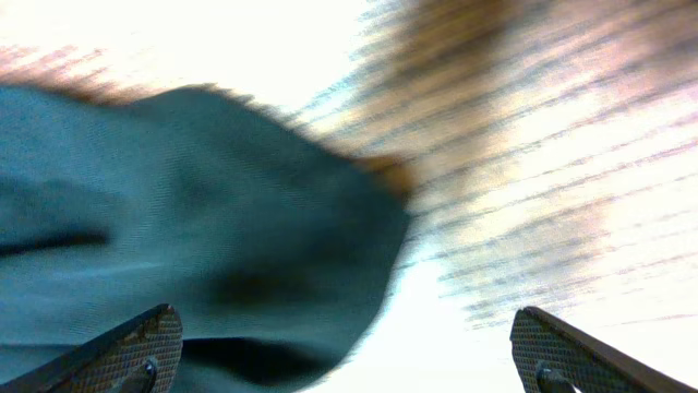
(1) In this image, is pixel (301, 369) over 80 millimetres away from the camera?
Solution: yes
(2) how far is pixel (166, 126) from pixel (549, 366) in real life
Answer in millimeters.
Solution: 131
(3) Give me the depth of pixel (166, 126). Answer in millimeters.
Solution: 120
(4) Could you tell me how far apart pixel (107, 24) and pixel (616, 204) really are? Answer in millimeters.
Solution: 182
